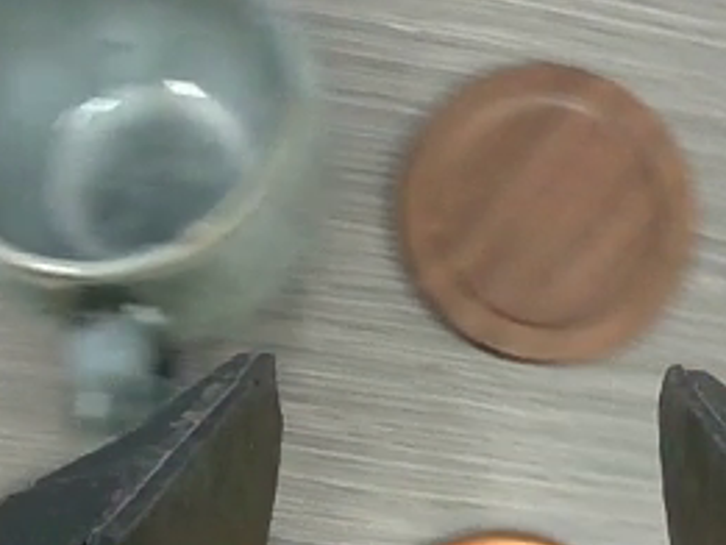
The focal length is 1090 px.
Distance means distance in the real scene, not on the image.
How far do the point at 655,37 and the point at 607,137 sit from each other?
39 mm

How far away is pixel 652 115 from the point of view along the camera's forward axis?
12.70 inches

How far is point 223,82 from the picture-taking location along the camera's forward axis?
0.317m

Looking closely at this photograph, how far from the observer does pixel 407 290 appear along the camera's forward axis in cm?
31.7

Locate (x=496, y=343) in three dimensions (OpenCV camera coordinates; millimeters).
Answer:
(38, 20, 308)

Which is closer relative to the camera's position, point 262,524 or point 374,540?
point 262,524

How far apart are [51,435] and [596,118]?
0.588 ft

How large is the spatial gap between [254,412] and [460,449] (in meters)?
0.185

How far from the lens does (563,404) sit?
313 mm

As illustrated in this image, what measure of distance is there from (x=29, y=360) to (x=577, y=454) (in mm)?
155

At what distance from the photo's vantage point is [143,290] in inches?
9.00

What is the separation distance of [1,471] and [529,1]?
0.670 ft

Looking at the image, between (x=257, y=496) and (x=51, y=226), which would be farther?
(x=51, y=226)

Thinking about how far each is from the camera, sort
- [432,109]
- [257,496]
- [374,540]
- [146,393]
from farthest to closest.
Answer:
[432,109] > [374,540] > [146,393] > [257,496]

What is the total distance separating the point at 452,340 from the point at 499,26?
98 mm

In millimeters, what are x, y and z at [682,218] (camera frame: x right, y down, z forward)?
(95, -16, 317)

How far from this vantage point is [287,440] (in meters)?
0.309

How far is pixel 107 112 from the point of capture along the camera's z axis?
0.324 m

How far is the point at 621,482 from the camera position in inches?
12.17

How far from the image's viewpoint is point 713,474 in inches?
4.36

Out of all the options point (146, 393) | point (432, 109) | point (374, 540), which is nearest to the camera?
point (146, 393)

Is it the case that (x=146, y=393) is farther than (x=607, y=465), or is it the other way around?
(x=607, y=465)

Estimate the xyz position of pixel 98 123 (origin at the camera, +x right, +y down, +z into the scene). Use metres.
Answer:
(-0.075, -0.043, 0.323)
